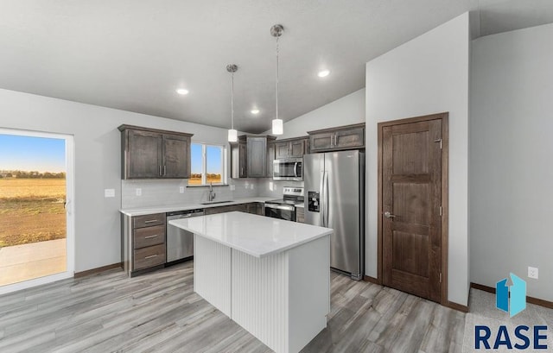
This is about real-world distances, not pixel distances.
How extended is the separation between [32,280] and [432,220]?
4.92 m

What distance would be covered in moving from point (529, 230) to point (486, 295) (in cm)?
90

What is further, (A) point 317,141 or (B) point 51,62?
(A) point 317,141

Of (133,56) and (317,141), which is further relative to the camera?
(317,141)

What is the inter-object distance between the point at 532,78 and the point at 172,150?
4.78 meters

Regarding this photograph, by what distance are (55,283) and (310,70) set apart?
14.4 feet

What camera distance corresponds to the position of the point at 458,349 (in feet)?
6.45

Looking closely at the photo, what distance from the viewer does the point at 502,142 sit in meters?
2.85

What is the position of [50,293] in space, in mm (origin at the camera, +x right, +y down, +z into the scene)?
(-2732, 1411, 2934)

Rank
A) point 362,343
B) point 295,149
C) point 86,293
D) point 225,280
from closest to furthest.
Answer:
1. point 362,343
2. point 225,280
3. point 86,293
4. point 295,149

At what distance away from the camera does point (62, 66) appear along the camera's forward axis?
2598 millimetres

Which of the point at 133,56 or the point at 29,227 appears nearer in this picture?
the point at 133,56

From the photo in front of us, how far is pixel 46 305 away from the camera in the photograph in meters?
2.67

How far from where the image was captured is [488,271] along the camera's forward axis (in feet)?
9.76

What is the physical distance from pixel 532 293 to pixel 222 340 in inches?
133

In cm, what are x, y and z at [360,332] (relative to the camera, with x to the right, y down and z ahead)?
(76, 141, 218)

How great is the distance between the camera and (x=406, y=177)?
288cm

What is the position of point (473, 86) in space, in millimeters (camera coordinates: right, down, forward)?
(2453, -1121, 3027)

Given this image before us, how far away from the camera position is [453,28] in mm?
2576

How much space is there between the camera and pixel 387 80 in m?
3.07

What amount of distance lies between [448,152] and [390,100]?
0.91m

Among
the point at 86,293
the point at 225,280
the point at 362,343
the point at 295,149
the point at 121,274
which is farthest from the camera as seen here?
the point at 295,149

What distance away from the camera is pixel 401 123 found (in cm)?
292
